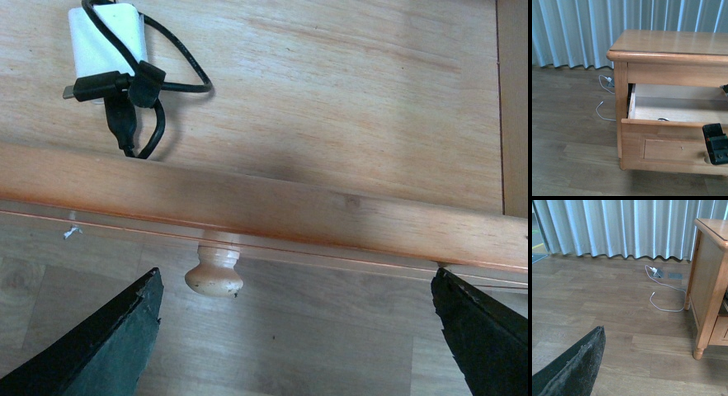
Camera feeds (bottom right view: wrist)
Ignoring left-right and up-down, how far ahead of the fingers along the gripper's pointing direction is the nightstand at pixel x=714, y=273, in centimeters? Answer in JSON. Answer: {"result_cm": 38.1}
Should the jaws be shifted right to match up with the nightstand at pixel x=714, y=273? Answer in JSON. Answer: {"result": true}
